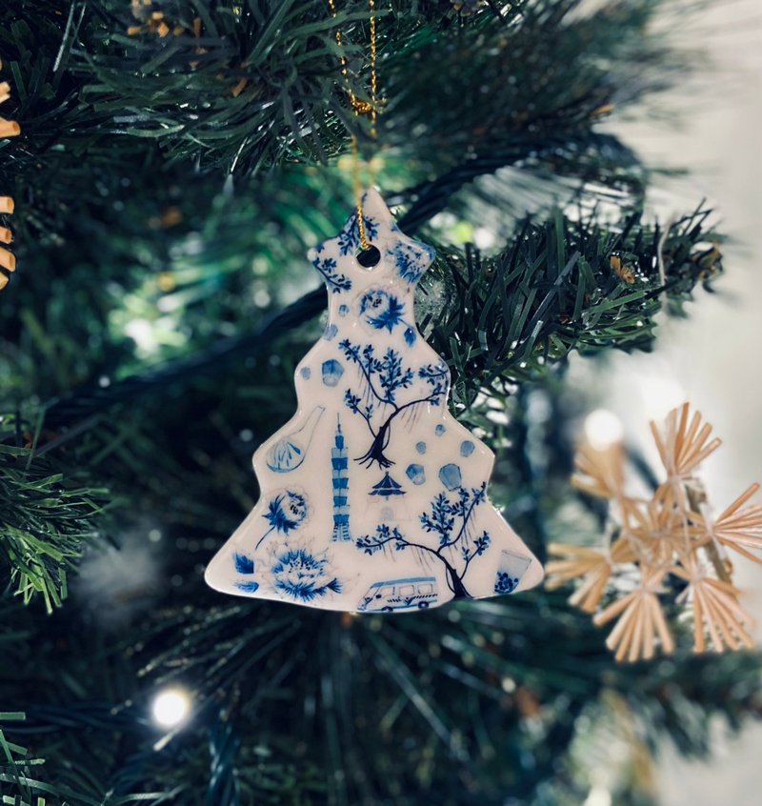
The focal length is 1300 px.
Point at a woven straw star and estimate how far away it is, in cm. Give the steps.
Location: (661, 548)
Opposite edges: (650, 658), (674, 409)
Span in the image = √((674 − 650)² + (658 − 409)²) = 250 px
Physical span ≈ 5.7 cm
Depth = focal length × physical span / span in the image = 1300 × 5.7 / 250 = 29.6 cm
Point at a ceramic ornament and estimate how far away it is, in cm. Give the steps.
Location: (371, 459)
Opposite edges: (371, 191), (374, 611)
Span in the image = √((374 − 371)² + (611 − 191)²) = 420 px
Physical span ≈ 8.6 cm
Depth = focal length × physical span / span in the image = 1300 × 8.6 / 420 = 26.6 cm
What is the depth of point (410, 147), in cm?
34.4
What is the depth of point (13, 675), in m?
0.307
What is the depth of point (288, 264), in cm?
38.2
